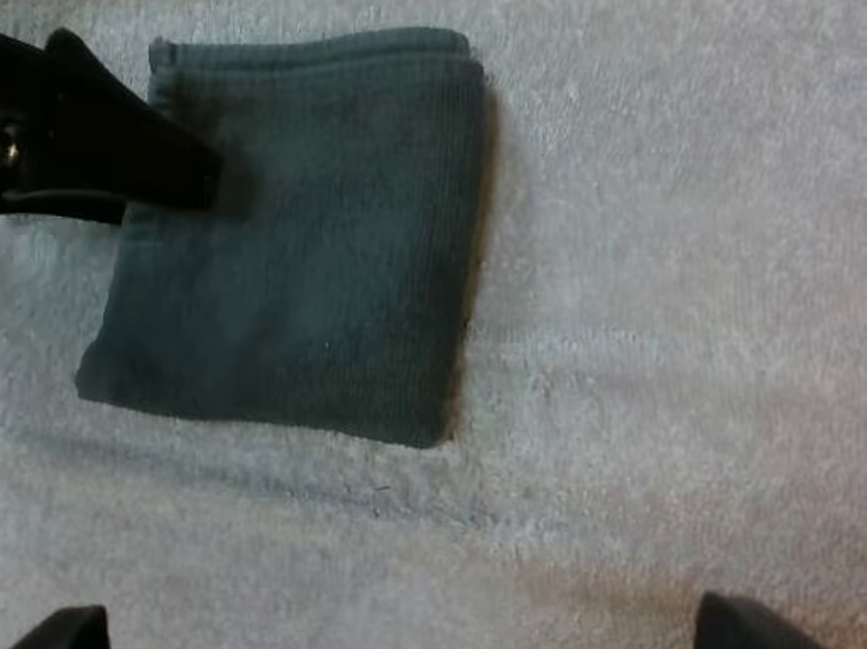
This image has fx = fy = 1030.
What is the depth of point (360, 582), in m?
0.384
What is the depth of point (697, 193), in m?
0.379
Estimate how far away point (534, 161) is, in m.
0.397
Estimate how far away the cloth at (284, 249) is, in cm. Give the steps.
Real size ≈ 15.5 cm
Opposite edges: (259, 419), (315, 43)
Apparent size = √((315 - 259)² + (419 - 43)²) = 380 px
Depth = focal length × real size / apparent size = 1030 × 15.5 / 380 = 42.0 cm
